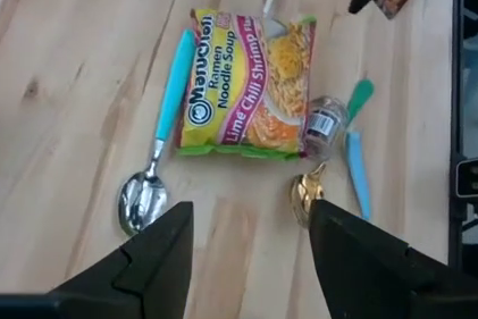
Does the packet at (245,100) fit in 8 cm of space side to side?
no

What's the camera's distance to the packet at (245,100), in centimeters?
roughly 30.7 cm

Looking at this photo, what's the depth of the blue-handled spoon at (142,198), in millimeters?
roughly 283 mm

